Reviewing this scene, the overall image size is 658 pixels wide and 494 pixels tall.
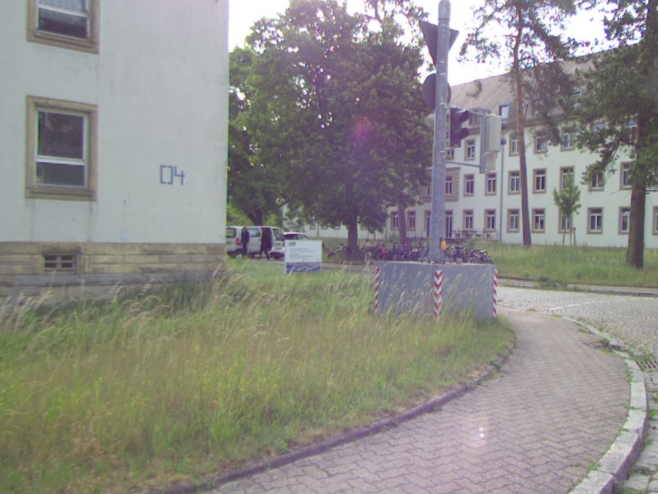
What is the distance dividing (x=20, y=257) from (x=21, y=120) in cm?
298

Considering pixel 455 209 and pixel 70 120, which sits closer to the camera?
pixel 70 120

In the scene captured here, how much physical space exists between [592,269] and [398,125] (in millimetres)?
11902

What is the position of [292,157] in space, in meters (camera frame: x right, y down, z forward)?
(-1.61, -4.03, 30.25)

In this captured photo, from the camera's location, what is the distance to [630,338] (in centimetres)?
1019

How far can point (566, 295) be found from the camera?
16.7 meters

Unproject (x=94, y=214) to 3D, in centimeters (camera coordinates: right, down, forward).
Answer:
(-565, -75, 1623)

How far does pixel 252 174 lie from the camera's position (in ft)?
169

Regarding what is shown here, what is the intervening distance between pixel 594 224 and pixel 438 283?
4920 cm

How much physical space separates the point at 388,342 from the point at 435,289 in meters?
2.79

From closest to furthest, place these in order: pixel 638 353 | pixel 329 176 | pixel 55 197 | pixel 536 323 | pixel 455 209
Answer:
pixel 638 353
pixel 536 323
pixel 55 197
pixel 329 176
pixel 455 209

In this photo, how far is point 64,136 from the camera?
18711 mm

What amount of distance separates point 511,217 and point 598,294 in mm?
44347

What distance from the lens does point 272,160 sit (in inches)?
1189

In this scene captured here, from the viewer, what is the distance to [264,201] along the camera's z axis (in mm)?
51904

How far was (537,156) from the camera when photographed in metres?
57.2

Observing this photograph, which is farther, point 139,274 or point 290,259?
point 290,259

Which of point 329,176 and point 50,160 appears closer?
point 50,160

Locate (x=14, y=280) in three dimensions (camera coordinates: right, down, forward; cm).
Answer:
(-706, 73, 1527)

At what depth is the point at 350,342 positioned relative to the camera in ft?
22.8

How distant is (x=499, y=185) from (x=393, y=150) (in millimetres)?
30842

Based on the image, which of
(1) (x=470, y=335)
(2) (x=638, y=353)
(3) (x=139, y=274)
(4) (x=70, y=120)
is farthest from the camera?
(4) (x=70, y=120)

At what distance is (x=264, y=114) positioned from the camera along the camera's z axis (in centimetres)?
3048
